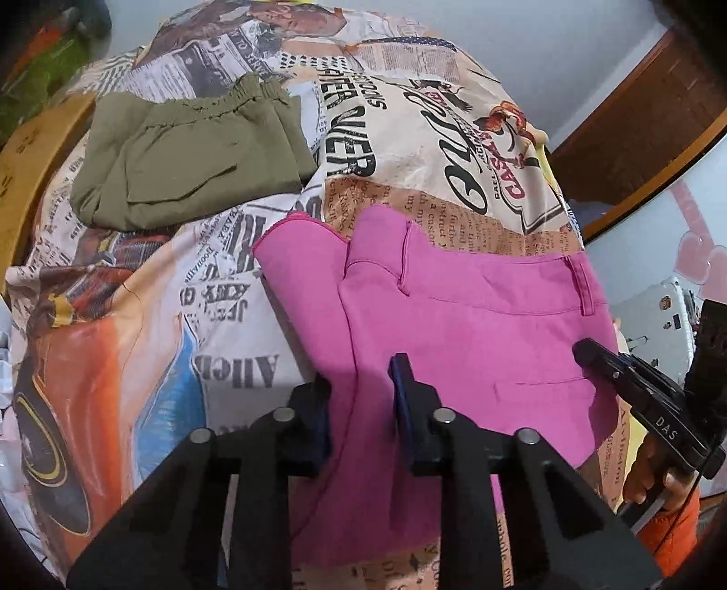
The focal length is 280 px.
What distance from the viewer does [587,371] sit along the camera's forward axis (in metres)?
0.142

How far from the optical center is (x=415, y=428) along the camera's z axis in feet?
0.243

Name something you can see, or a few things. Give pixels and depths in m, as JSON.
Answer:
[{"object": "bed", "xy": [150, 344], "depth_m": 0.154}, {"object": "pink pants", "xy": [464, 344], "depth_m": 0.140}, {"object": "folded olive garment", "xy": [191, 149], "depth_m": 0.211}]

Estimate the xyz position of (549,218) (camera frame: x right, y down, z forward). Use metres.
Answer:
(0.249, -0.100, 0.310)

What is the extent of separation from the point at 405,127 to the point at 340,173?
11.0cm

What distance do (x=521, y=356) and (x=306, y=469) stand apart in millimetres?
136

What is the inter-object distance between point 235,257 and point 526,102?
2.137 meters

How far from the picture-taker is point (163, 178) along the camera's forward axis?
0.197 metres

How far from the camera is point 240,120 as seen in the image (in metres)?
0.234

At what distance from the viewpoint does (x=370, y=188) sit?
0.227 metres

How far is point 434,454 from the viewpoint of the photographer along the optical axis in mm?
65

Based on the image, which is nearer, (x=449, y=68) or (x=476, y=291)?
(x=476, y=291)

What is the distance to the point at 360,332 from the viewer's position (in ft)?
0.370

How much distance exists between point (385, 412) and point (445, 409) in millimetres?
25

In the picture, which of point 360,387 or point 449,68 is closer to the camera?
point 360,387

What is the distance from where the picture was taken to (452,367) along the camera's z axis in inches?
5.09

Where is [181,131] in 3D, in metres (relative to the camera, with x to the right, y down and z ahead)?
(-0.198, -0.175, 0.216)

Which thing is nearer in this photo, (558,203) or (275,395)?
(275,395)
